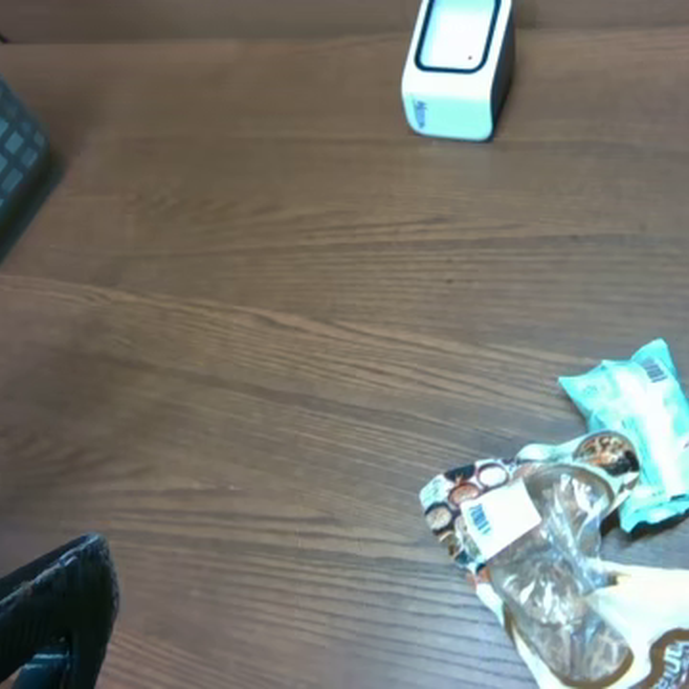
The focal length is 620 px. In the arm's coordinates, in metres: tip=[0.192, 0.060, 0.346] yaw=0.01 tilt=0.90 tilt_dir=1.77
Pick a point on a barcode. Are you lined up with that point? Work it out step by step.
Barcode: pixel (479, 517)
Where the gripper would land if it went straight down: (534, 625)
Gap right in the image ≈ -0.029 m
Gap up in the image ≈ 0.064 m
Image right, in the arm's axes = (cos(yaw), sin(yaw)) = (cos(0.01), sin(0.01)) = (1.000, 0.010)
Image up, in the arm's axes = (-sin(yaw), cos(yaw)) = (-0.010, 1.000)
Move = gap right × image right + gap up × image up = -0.029 × (1.000, 0.010) + 0.064 × (-0.010, 1.000) = (-0.030, 0.064) m
New position = tip + move = (0.192, 0.060) + (-0.030, 0.064) = (0.162, 0.124) m
Length of the move = √((-0.030)² + 0.064²) = 0.071 m
Lined up (within 0.02 m)? 0.071 ≥ 0.02, so no
